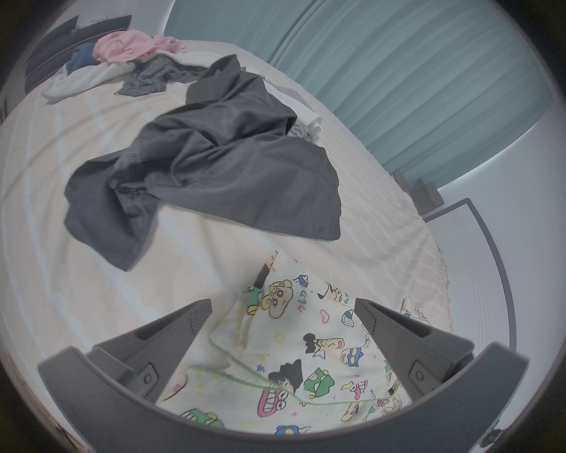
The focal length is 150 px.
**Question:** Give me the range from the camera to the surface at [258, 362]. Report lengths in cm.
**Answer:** About 12.6 cm.

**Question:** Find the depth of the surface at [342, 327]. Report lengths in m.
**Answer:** Around 0.193 m.

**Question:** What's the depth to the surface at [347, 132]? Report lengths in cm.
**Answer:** 74.2 cm or so.

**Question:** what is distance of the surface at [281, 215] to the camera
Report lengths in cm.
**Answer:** Maybe 19.6 cm.

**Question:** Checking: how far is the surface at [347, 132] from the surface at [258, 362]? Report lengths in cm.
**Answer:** roughly 99.4 cm

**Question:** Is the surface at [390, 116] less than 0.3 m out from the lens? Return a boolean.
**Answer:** false

